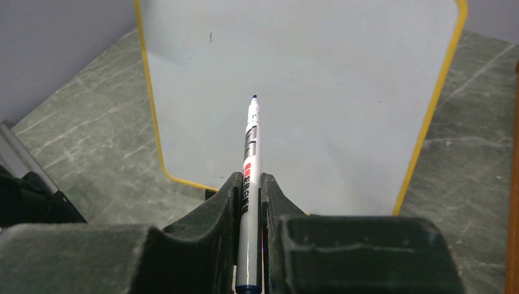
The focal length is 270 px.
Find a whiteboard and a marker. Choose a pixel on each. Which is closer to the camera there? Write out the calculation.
Whiteboard: at (341, 62), depth ≈ 26.8 cm
Marker: at (249, 266), depth ≈ 10.4 cm
Comparison: 10.4 < 26.8
Closer: marker
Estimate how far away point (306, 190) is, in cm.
35.0
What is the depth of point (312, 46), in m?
0.271
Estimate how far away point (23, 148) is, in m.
0.559
